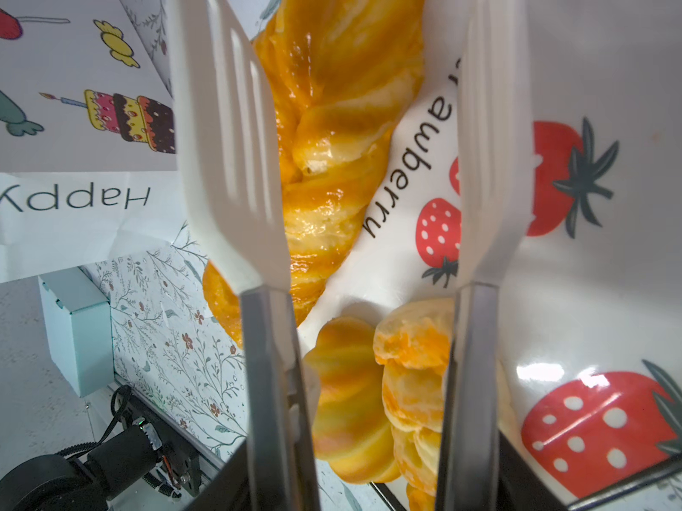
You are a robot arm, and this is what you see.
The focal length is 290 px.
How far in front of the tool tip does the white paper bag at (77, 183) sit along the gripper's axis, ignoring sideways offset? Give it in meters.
About 0.109 m
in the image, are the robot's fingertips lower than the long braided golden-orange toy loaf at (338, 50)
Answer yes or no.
Yes
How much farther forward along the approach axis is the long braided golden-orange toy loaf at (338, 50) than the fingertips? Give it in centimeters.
About 8.1 cm
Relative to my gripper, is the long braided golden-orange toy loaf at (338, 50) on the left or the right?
Left
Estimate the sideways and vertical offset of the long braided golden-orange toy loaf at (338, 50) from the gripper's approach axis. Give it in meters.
0.014 m left, then 0.103 m up
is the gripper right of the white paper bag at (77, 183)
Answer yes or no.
Yes
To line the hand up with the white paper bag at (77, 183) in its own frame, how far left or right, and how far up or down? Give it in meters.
0.178 m left, then 0.043 m up
